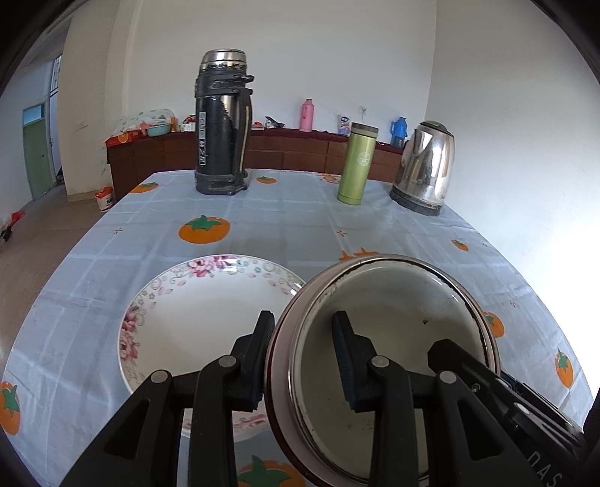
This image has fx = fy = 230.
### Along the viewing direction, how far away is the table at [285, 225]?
39.6 centimetres

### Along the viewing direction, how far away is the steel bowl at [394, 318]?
12.1 centimetres

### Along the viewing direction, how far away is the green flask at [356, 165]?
46.1 centimetres

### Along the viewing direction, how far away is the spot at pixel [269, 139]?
192.6 centimetres

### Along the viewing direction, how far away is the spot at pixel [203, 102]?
35.8 centimetres

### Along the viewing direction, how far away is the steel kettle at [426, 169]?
50.2 centimetres

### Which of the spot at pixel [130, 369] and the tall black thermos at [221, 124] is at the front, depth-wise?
the spot at pixel [130, 369]

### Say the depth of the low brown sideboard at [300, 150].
201.3 centimetres

